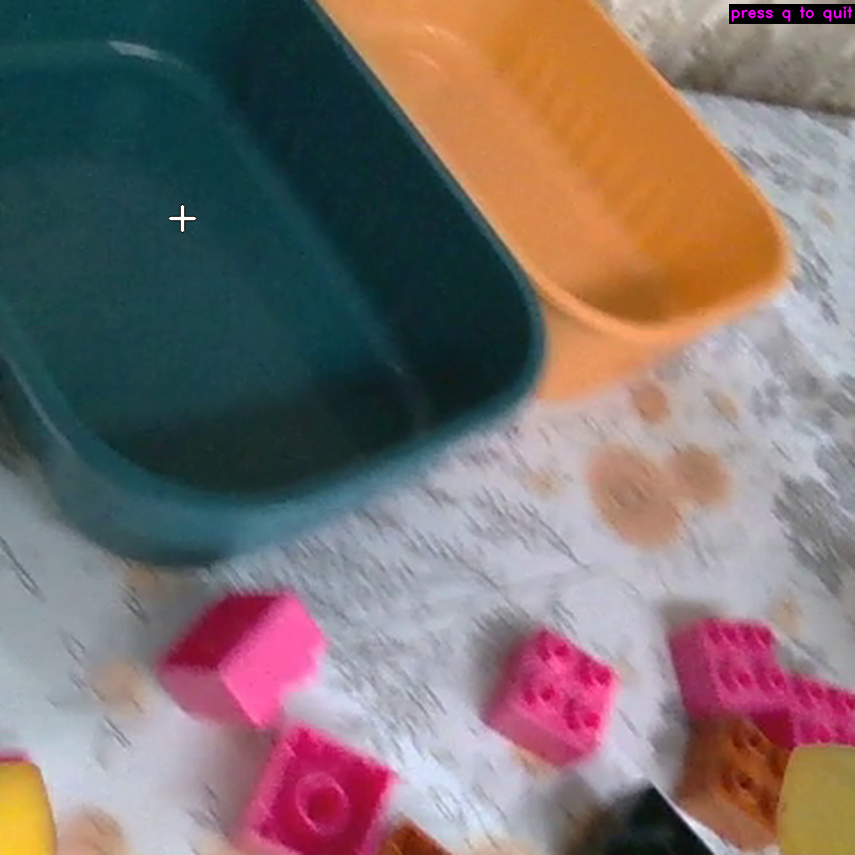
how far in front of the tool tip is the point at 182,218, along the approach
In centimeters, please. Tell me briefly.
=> About 27 centimeters along the axis.
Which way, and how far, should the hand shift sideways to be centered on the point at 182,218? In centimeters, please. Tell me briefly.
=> 8 centimeters to the left, more or less.
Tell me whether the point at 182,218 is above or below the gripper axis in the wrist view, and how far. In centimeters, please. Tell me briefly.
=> Target offset 1 centimeter up.
